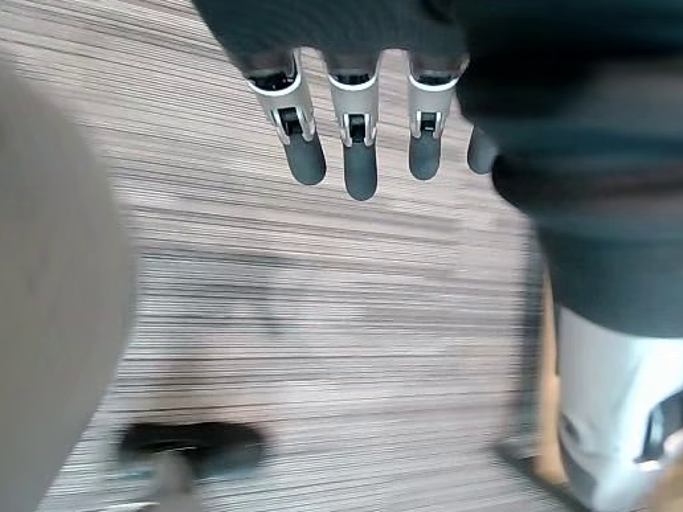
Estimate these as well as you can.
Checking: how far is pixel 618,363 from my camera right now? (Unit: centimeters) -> About 6.7 centimeters from the camera.
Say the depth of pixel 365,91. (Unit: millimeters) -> About 128 millimeters.
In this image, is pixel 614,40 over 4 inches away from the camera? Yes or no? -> no
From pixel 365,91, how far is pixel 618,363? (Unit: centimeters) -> Approximately 10.3 centimeters.
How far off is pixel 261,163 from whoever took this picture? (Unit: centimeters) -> Close to 54.3 centimeters.
